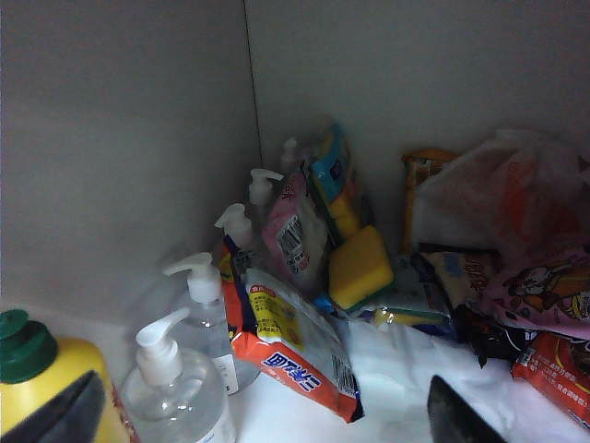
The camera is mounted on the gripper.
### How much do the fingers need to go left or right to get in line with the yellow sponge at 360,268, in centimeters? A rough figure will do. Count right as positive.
7

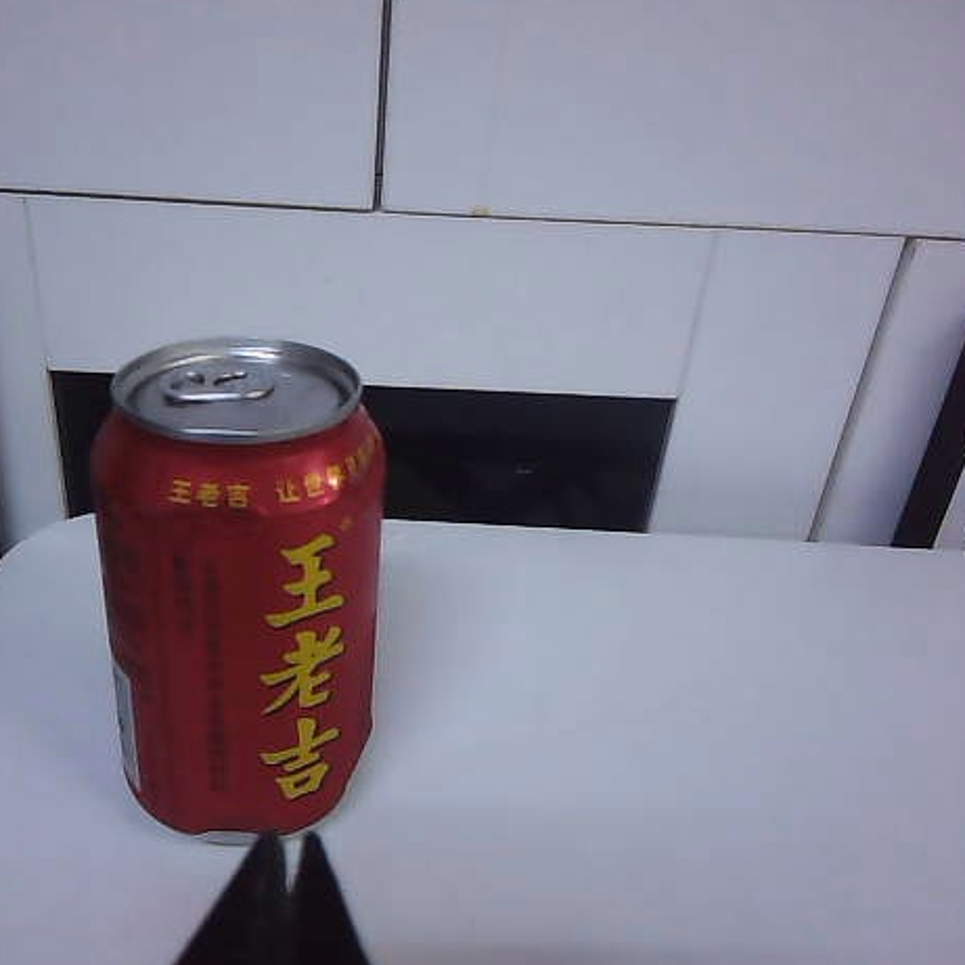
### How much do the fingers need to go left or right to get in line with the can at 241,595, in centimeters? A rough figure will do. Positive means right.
-2

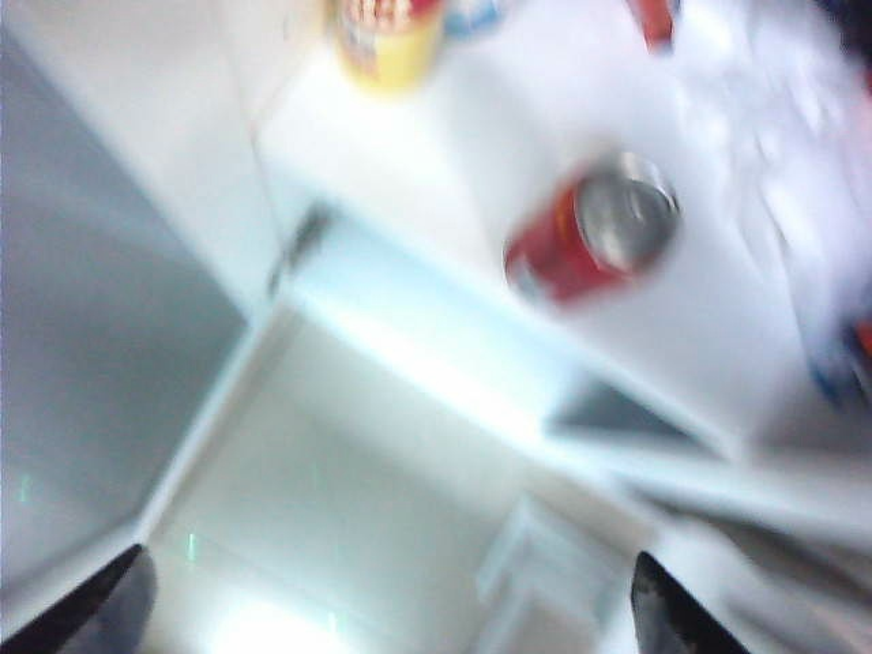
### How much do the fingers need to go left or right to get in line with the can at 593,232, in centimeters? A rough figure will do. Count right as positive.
8

